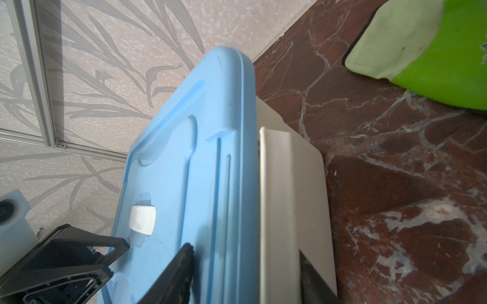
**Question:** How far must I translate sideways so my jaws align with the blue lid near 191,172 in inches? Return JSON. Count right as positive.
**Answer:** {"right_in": -1.2}

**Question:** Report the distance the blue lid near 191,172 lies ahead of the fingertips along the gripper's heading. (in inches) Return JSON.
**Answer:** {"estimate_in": 1.5}

